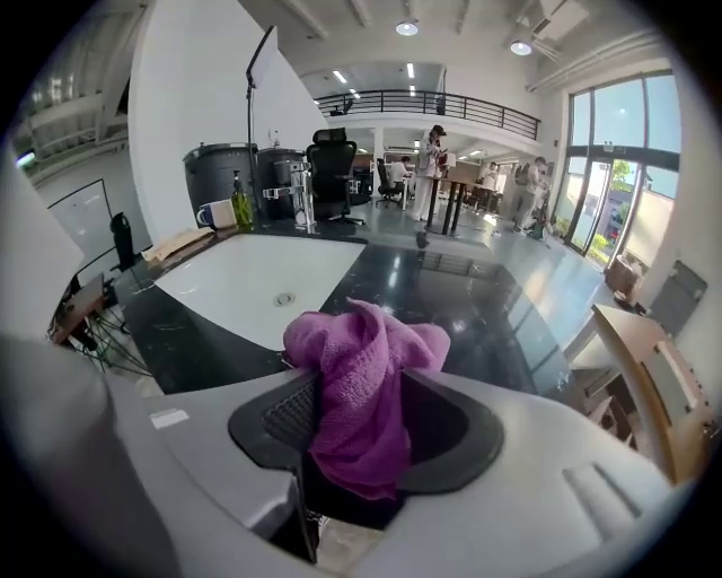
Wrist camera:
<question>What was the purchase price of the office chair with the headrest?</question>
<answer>The price of the chair cannot be determined from the photo.</answer>
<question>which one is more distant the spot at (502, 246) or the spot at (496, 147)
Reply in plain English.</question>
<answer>The spot at (496, 147) is the more distant one.</answer>
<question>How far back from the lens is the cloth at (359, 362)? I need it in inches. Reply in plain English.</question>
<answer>That's 3.8 inches.</answer>
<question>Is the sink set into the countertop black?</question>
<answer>No, the sink is white.</answer>
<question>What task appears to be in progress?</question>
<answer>Wiping the counter or sink with a cloth.</answer>
